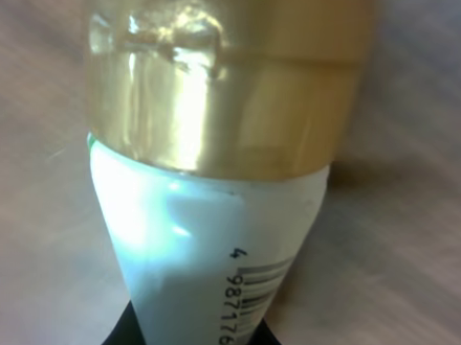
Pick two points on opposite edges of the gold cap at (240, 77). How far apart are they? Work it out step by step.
Real span ≈ 7.8 cm
Endpoints: (88, 77), (358, 77)
Span in the image = 358 - 88 = 270 px
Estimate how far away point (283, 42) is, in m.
0.083
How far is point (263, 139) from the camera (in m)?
0.094
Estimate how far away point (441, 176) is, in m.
0.088
